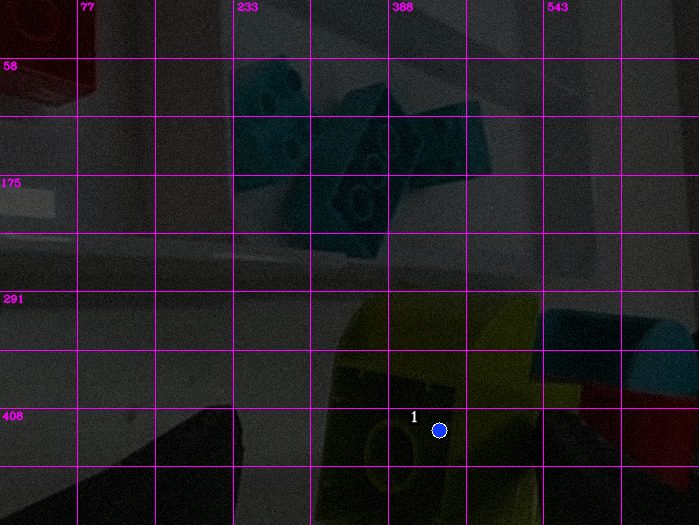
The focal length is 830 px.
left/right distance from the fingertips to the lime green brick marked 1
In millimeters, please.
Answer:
right 7
